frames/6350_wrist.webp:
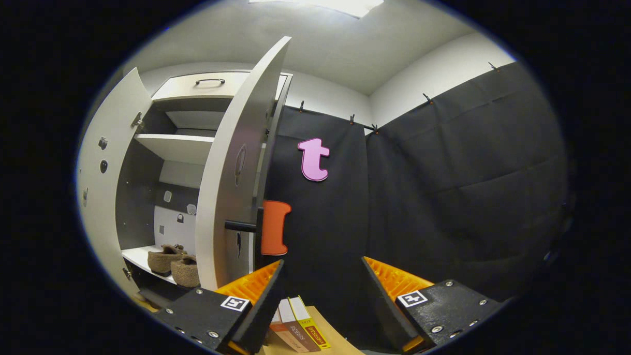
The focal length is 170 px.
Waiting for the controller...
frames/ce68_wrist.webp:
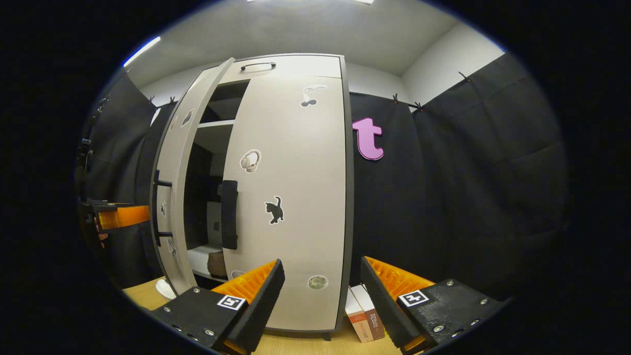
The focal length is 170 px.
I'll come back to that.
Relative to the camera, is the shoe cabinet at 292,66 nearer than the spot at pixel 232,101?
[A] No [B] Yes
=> B
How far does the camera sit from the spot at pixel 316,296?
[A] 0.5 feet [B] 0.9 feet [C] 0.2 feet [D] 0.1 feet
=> B
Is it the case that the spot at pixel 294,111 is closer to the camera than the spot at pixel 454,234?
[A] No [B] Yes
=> B
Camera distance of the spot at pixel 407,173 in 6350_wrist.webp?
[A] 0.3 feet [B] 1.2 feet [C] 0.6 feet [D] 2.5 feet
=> D
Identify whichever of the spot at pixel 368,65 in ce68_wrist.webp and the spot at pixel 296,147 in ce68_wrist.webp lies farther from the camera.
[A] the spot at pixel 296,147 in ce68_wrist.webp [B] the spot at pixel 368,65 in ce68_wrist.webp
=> B
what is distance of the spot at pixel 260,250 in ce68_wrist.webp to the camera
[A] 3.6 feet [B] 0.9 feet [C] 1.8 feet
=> B
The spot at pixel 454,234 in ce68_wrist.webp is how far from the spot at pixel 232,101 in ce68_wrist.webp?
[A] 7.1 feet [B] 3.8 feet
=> B
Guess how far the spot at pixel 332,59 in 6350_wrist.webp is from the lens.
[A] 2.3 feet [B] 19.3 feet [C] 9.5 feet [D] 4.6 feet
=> D
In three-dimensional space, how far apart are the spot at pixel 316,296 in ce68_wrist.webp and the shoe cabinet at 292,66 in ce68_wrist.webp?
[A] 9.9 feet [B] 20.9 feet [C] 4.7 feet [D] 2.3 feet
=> D
